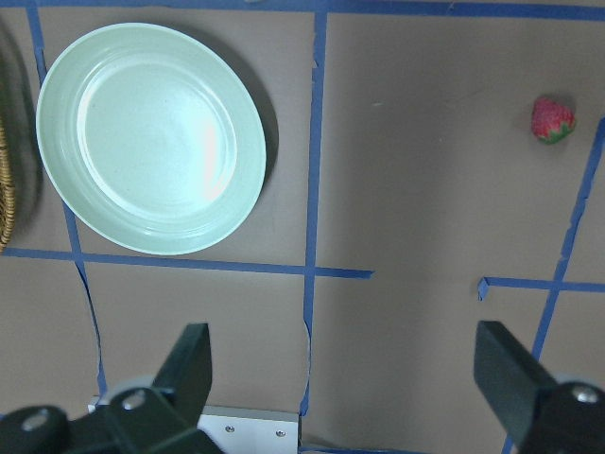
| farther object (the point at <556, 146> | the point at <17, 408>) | point at <17, 408> |
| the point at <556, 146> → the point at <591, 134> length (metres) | 0.028 |
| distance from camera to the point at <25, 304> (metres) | 0.476 |
